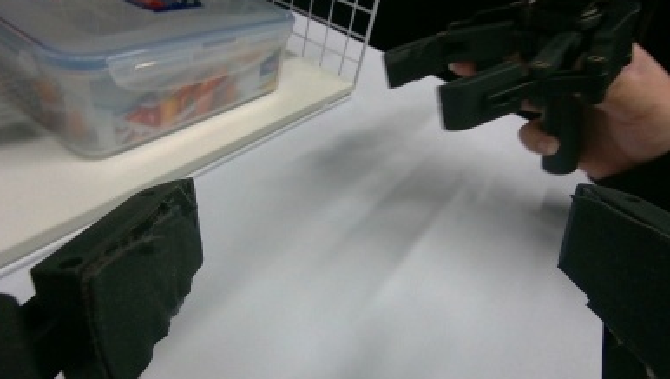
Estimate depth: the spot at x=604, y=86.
around 17.6 centimeters
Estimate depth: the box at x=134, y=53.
around 20.9 centimeters
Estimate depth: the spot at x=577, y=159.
around 27.1 centimeters
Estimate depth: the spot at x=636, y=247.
around 6.9 centimeters
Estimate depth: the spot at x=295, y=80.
around 38.1 centimeters
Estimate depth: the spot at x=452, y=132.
around 40.4 centimeters
